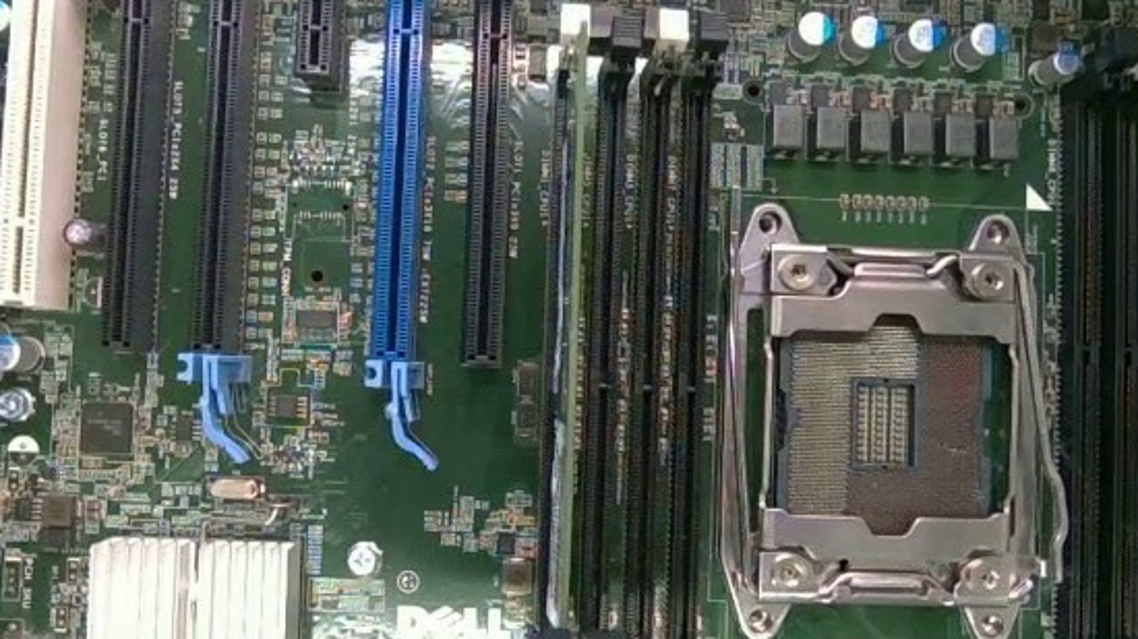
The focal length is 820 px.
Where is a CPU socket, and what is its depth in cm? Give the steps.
Pixel: (892, 478)
Edges: (892, 603), (898, 251)
Size in the image = √((898 - 892)² + (603 - 251)²) = 352 px
Physical size ≈ 8.3 cm
Distance = focal length · physical size / size in the image = 820 · 8.3 / 352 = 19.3 cm
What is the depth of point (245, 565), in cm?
18.4
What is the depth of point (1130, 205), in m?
0.20
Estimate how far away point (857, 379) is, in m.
0.19
